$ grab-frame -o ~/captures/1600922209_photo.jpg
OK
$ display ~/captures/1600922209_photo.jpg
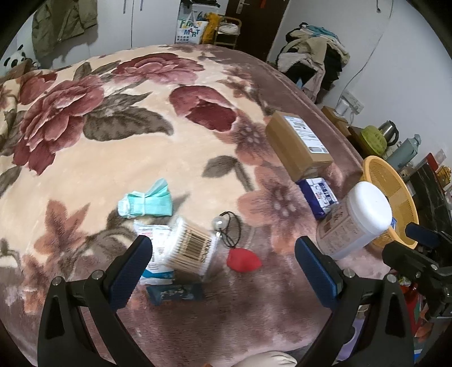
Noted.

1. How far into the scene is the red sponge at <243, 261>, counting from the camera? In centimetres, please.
25.3 cm
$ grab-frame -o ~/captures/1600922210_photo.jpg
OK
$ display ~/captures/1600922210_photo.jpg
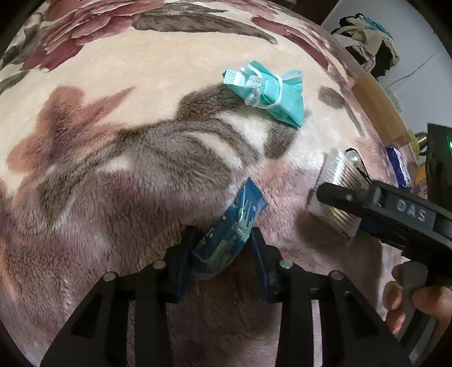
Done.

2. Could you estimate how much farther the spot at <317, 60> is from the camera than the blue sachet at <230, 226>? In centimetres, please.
13.9 cm
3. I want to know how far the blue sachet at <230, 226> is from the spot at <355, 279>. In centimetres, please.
16.0 cm
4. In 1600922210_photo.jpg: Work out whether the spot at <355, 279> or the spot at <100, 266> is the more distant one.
the spot at <355, 279>
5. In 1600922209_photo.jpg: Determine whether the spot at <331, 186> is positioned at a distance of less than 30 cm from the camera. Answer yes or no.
no
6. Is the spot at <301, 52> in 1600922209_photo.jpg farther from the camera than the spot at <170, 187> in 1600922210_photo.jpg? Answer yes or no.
yes
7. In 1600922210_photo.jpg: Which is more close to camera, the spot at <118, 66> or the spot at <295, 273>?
the spot at <295, 273>
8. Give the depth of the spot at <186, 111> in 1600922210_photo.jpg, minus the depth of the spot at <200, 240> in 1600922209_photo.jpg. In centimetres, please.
-12.1 cm
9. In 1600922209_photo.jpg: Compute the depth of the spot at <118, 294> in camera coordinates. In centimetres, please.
6.2 cm
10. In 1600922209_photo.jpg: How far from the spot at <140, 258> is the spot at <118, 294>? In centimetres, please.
3.0 cm
